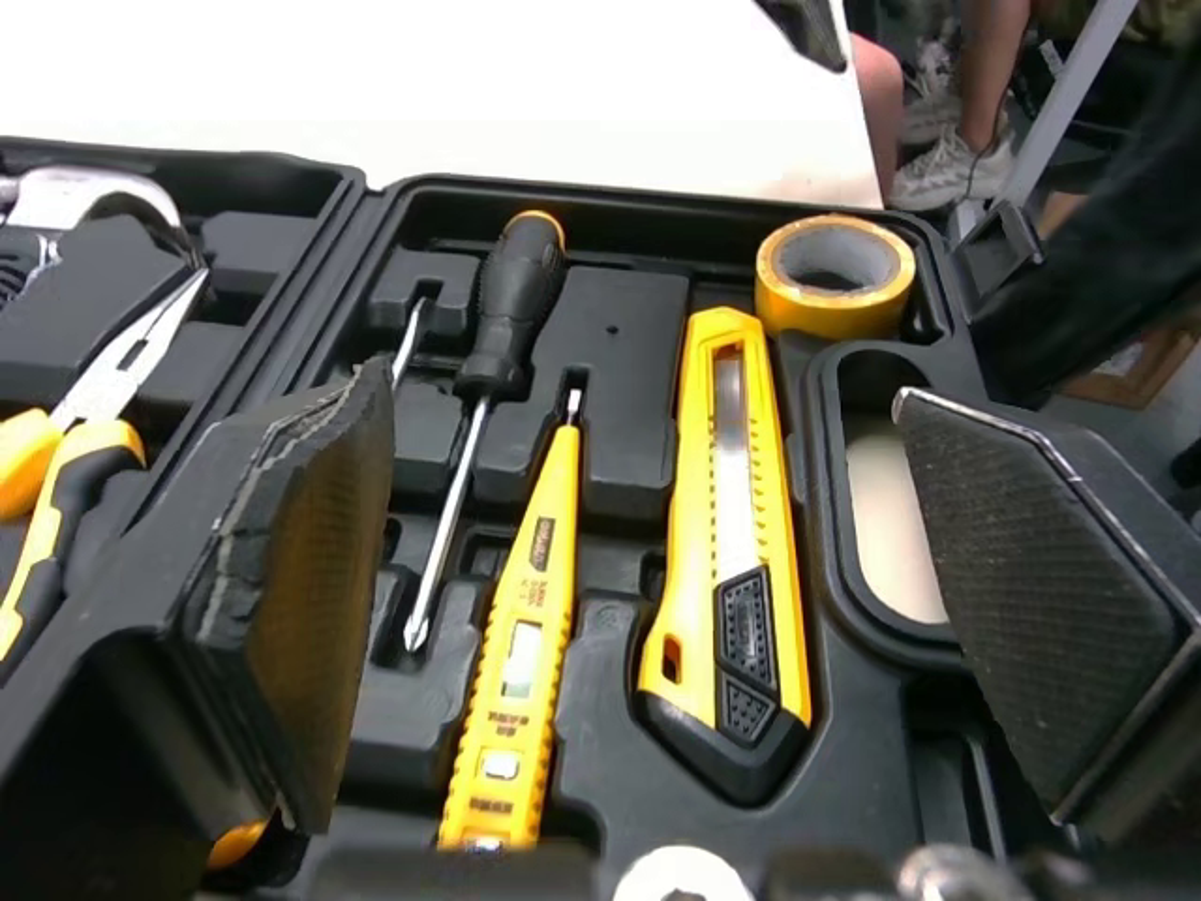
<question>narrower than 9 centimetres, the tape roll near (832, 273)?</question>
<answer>Yep</answer>
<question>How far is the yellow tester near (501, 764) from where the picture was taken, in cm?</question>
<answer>14.1</answer>
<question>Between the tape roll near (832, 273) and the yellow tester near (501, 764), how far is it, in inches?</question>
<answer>7.0</answer>
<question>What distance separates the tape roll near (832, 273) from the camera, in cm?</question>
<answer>23.6</answer>
